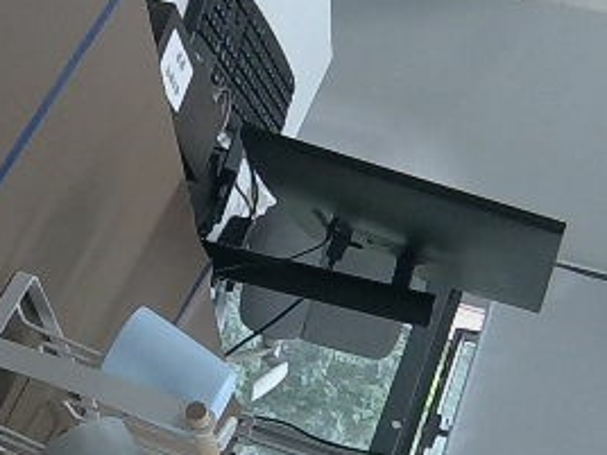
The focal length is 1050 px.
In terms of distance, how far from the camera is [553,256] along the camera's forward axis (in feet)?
3.463

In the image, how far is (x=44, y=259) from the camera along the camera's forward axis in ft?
2.517

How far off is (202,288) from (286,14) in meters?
0.542

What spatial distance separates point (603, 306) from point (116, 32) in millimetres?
2442

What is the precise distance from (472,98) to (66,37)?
79.50 inches

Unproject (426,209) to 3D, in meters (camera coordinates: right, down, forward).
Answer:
(0.118, -0.017, 1.035)

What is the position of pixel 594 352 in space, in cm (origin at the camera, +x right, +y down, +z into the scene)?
(78.7, 34.2, 294.7)

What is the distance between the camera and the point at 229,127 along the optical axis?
133.6 cm

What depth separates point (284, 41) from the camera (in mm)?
1542

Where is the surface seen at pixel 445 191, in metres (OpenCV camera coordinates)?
(0.128, -0.032, 0.986)

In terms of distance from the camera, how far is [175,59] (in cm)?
100.8

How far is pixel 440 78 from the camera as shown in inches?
103.38

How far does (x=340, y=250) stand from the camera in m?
1.289

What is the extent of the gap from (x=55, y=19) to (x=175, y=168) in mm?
296

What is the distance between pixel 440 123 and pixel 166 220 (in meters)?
1.858

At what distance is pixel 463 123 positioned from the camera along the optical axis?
8.988 ft

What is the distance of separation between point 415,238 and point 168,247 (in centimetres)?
28.6

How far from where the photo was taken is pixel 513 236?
102.2cm
